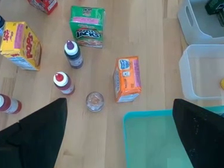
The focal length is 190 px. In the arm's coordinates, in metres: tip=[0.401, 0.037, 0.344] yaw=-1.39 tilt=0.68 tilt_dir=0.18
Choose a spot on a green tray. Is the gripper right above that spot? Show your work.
Green tray: at (170, 145)
Spot straight below the gripper: (108, 130)
Gap right in the image ≈ 0.141 m
Gap up in the image ≈ -0.033 m
Image right, in the arm's axes = (cos(yaw), sin(yaw)) = (cos(-1.39), sin(-1.39)) = (0.180, -0.984)
Image up, in the arm's axes = (-sin(yaw), cos(yaw)) = (0.984, 0.180)
Move = gap right · image right + gap up · image up = 0.141 · (0.180, -0.984) + (-0.033) · (0.984, 0.180) = (-0.007, -0.145) m
New position = tip + move = (0.401, 0.037) + (-0.007, -0.145) = (0.394, -0.108) m
Distance to move = √((-0.007)² + (-0.145)²) = 0.145 m
Lined up (within 0.02 m)? 0.145 ≥ 0.02, so no
